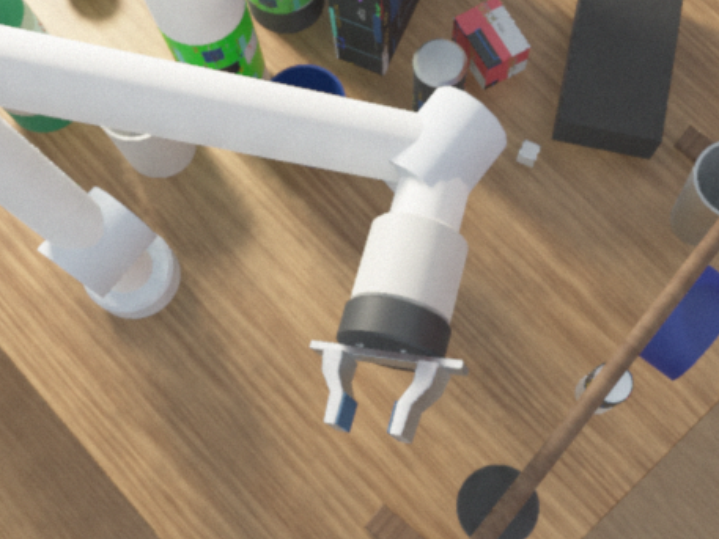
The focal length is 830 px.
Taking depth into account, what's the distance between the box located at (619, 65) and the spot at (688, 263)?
0.355 metres
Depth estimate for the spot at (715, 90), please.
0.932 metres
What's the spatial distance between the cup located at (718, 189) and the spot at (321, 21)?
0.484 metres
